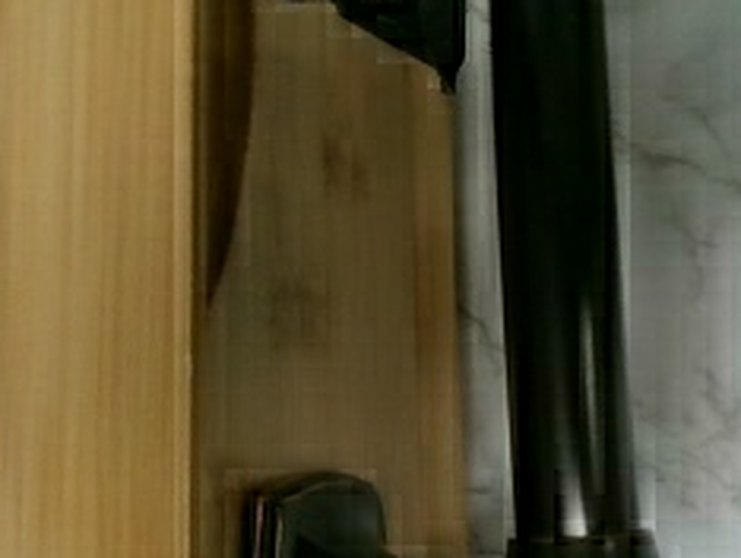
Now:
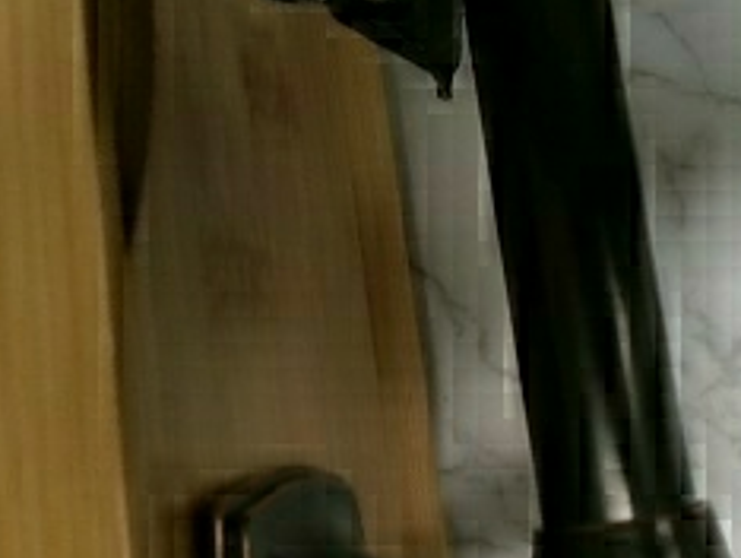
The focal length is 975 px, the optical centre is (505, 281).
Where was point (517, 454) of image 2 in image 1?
hidden
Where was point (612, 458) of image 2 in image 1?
[573, 480]
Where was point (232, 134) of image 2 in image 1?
[307, 204]
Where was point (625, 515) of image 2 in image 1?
[580, 531]
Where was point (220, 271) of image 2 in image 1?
[285, 313]
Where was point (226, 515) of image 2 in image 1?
[267, 501]
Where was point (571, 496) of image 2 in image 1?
[537, 515]
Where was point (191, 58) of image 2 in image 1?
[278, 146]
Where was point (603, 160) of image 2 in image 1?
[588, 248]
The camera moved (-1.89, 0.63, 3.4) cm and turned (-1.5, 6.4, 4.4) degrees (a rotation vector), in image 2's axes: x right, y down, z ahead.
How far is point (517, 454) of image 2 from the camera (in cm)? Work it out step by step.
In image 1: hidden, so can't triangulate
Depth by eye ≈ 22.3 cm
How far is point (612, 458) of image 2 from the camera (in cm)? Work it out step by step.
In image 1: (573, 480)
Lens distortion: small
With the camera's turn undone = (573, 480) rotated by (1.5, -6.4, -4.4) degrees = (478, 452)
Disparity in x = 478 − 612 = -134 px
Pixels from centre = 478 − 505 = -27 px
Depth = (focal length × move right − pixels from centre × move ahead) ÷ disparity = (975 × (-1.89) − (-27) × 3.4) ÷ (-134) = (-1842.75 − (-91.8)) ÷ (-134) = -1750.95 ÷ (-134) = 13.1 cm
